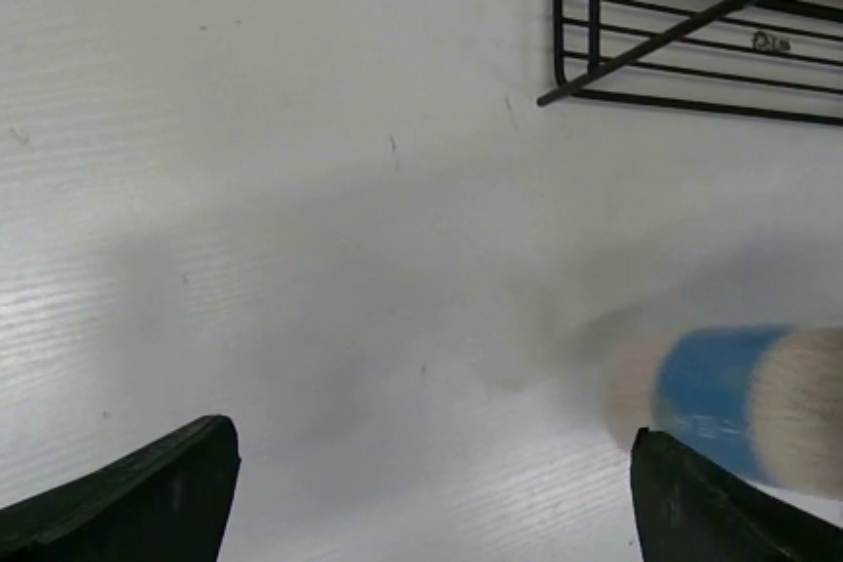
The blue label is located 16.1 centimetres from the end effector's fingertips.
